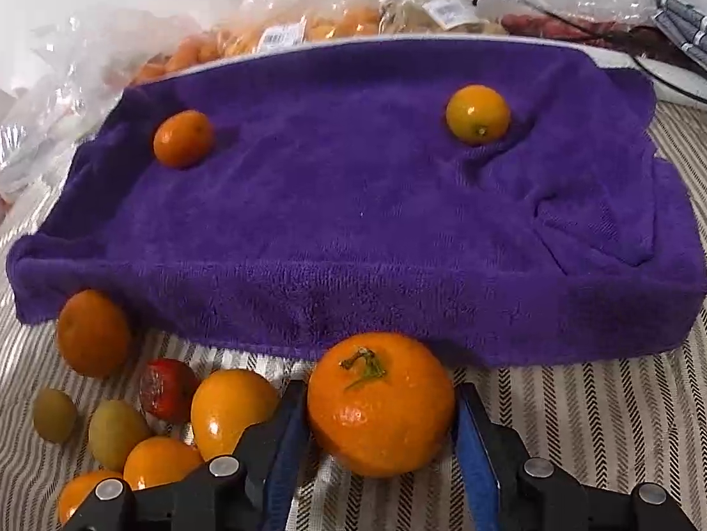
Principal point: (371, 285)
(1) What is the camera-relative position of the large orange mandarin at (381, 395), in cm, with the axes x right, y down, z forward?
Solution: (0.0, 2.5, 9.5)
